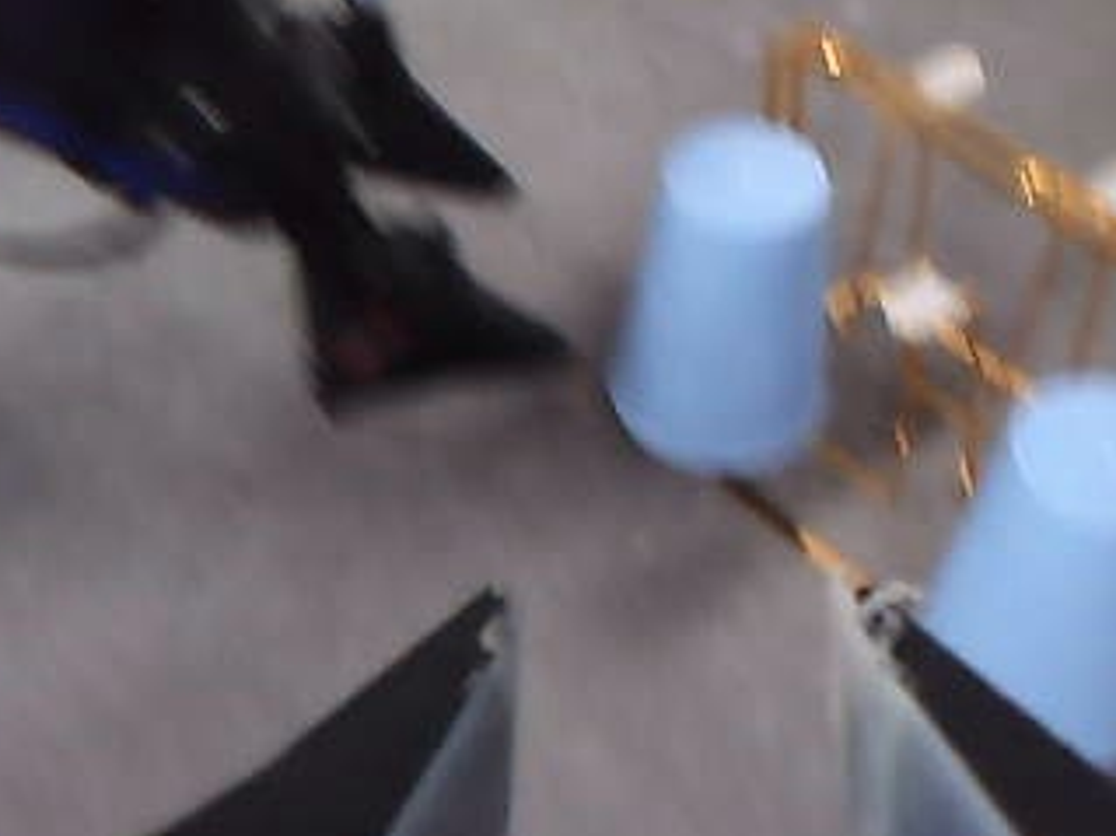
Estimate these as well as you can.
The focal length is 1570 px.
| longest side of the blue cup near <722, 348> | 129 millimeters. |
| object width the blue cup near <722, 348> | 67 millimeters. |
| the blue cup near <722, 348> distance from viewpoint | 534 millimeters. |
